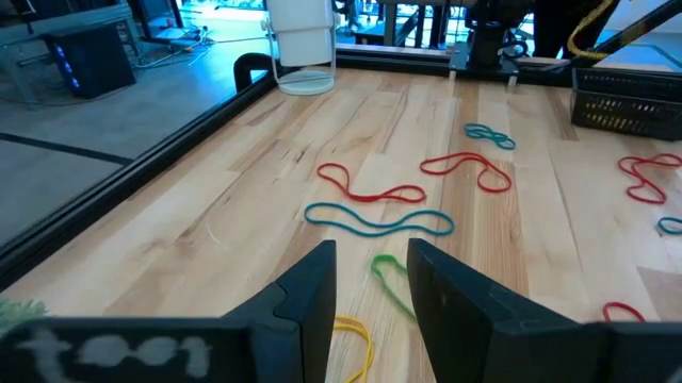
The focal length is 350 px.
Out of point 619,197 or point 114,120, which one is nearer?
point 619,197

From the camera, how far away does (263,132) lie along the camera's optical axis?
19.45 inches

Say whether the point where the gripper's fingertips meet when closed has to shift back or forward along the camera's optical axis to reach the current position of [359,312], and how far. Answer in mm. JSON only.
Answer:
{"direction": "forward", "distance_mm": 148}

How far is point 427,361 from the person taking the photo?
0.23 m

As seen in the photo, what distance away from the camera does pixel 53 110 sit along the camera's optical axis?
264.9cm

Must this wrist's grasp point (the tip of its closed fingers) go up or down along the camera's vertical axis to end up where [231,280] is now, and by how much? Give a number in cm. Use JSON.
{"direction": "down", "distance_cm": 5.1}

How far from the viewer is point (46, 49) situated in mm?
2707

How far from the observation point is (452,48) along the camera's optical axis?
2.475 feet

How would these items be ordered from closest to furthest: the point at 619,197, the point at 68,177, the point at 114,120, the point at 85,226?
1. the point at 85,226
2. the point at 619,197
3. the point at 68,177
4. the point at 114,120

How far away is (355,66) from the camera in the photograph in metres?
0.72

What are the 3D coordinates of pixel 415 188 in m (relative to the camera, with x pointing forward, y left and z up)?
(0.379, -0.079, 0.007)

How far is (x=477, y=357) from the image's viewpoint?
0.06 meters

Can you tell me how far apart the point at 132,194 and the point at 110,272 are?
117 millimetres

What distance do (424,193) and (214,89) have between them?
296.4 cm

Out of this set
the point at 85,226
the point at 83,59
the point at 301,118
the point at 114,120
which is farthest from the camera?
the point at 83,59

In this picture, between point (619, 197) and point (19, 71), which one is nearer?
point (619, 197)

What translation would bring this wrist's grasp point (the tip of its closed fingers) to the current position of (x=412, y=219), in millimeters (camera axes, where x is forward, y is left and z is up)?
(231, -58, -5)

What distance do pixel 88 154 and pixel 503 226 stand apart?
8.091 feet

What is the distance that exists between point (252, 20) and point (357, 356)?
202.30 inches

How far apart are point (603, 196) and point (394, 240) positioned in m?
0.24

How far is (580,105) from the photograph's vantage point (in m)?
0.48

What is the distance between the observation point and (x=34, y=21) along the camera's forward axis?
2587mm

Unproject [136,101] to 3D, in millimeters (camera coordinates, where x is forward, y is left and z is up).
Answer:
(2767, 1666, 756)

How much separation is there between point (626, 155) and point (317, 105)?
431 millimetres

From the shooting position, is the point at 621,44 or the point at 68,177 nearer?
the point at 621,44

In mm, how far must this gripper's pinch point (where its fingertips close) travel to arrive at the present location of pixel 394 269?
188

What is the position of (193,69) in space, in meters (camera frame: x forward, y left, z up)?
(3.357, 1.465, 1.227)
